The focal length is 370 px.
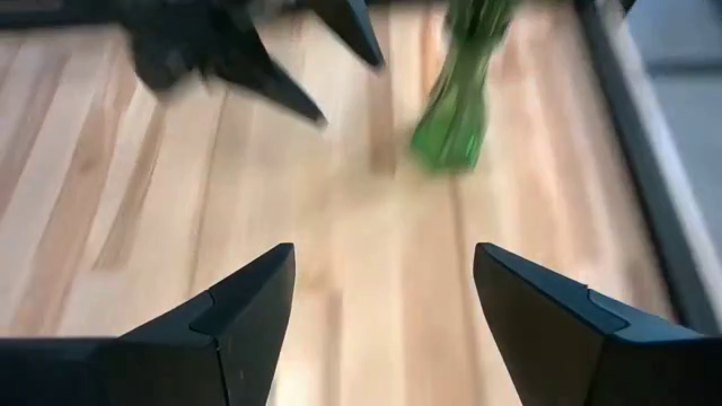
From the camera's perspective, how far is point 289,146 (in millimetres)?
331

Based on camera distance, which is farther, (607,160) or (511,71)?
(511,71)

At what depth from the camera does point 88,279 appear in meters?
0.295

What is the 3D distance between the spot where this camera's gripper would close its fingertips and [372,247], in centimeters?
17.9

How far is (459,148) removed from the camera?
11.88 inches

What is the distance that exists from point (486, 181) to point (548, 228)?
5.9 centimetres

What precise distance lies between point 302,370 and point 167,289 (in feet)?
0.411

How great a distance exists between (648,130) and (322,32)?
12.27 inches

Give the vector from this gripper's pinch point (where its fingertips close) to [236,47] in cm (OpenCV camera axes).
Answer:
(-7.8, -10.1, 9.1)

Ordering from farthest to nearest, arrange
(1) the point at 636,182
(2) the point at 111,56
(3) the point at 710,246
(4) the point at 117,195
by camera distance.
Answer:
(2) the point at 111,56 → (4) the point at 117,195 → (1) the point at 636,182 → (3) the point at 710,246

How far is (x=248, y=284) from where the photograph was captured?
0.076 meters

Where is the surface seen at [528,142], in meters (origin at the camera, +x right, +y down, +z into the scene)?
(0.145, -0.048, 0.313)

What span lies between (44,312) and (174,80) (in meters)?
0.230

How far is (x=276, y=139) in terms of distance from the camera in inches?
13.19

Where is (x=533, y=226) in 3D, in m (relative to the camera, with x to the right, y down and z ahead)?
(0.134, 0.021, 0.283)

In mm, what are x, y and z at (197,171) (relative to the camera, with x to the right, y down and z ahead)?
(-144, -24, 328)

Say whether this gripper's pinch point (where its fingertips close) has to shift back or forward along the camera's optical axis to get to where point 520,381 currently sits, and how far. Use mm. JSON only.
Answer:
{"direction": "back", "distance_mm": 25}

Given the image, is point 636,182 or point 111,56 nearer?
point 636,182

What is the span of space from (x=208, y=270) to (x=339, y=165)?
0.448ft

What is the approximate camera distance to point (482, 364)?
0.812 ft

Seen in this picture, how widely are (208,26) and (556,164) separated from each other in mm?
274

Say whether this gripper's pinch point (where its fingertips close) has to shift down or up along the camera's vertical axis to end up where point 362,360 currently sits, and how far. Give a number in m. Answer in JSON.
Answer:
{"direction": "down", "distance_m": 0.094}

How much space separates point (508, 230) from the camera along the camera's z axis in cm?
28.4

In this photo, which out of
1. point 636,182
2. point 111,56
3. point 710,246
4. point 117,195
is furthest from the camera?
point 111,56

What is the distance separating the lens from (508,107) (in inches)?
12.94

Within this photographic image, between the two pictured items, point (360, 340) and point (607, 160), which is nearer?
point (360, 340)

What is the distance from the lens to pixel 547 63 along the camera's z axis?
345 mm
